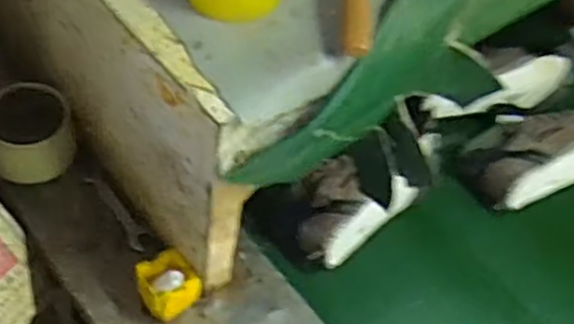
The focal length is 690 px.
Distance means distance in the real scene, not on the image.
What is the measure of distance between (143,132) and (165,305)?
213 mm

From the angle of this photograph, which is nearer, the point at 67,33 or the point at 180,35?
the point at 180,35

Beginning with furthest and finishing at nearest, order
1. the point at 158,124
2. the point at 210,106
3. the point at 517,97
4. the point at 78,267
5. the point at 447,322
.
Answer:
the point at 517,97 > the point at 447,322 > the point at 78,267 > the point at 158,124 > the point at 210,106

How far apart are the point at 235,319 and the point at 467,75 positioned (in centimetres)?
39.2

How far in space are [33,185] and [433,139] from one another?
1.864 ft

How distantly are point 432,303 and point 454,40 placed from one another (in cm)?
40.1

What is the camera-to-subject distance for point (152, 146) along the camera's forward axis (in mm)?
720

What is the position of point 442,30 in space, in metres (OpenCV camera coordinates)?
(0.158, -0.136, 0.722)

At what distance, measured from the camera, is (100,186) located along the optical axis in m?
0.901

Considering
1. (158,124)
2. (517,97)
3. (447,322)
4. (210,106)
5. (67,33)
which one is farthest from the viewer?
(517,97)

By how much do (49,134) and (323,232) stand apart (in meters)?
0.380

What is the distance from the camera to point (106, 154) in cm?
86.6

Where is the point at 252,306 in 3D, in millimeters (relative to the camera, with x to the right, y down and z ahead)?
(-44, 178, 851)

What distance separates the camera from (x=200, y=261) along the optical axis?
794 millimetres

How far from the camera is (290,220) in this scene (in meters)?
1.010

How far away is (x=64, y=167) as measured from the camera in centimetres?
88.8

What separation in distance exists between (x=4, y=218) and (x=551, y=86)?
2.833ft

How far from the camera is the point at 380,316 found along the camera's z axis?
0.963 m

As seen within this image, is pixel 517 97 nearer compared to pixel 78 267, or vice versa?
pixel 78 267

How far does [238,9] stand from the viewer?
650 millimetres

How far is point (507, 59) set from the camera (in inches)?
43.69

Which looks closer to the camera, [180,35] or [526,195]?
[180,35]

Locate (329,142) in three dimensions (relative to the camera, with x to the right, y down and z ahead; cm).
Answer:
(4.2, -1.9, 69.4)
